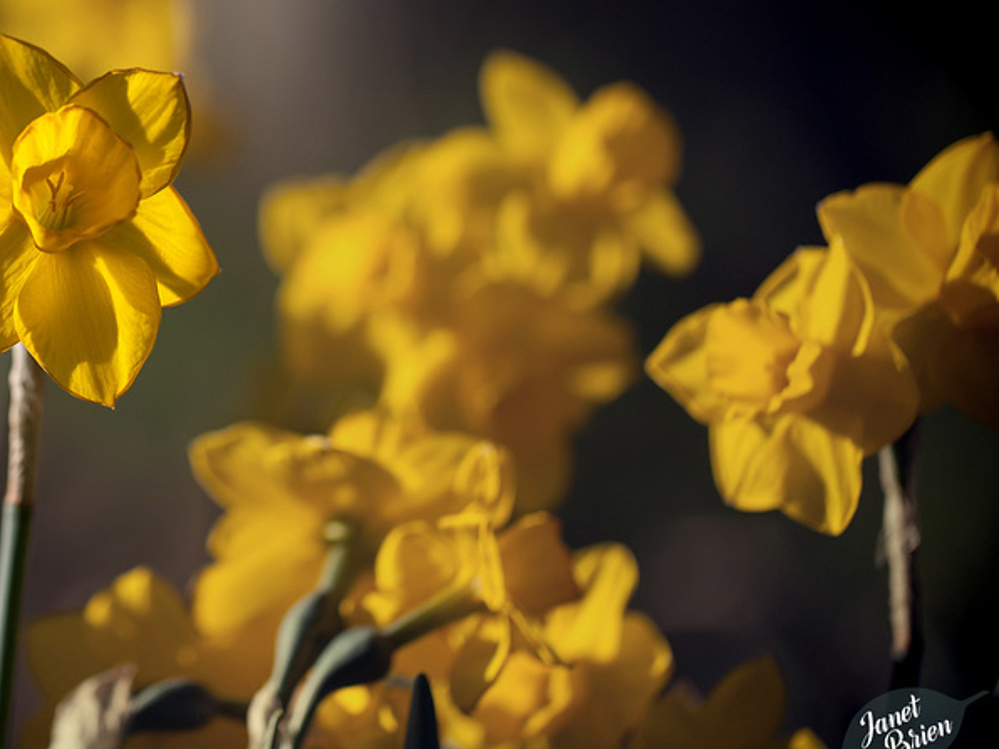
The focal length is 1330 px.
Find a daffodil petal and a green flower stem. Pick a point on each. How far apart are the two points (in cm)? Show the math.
Daffodil petal: at (89, 319), depth ≈ 25.2 cm
Green flower stem: at (902, 558), depth ≈ 28.1 cm
Difference in the image plane ≈ 17.4 cm
Depth difference = 28.1 - 25.2 = 2.9 cm
Total distance = √(difference in the image plane² + depth difference²) = √(17.4² + 2.9²) = 17.6 cm
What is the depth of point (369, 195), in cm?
39.9
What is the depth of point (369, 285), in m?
0.39
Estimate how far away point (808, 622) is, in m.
0.34
